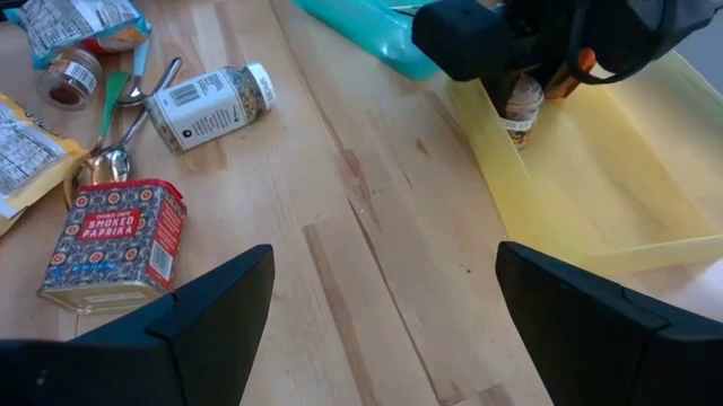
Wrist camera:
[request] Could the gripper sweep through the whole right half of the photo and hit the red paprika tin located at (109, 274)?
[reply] no
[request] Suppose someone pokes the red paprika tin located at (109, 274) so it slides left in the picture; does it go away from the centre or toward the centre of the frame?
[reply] away from the centre
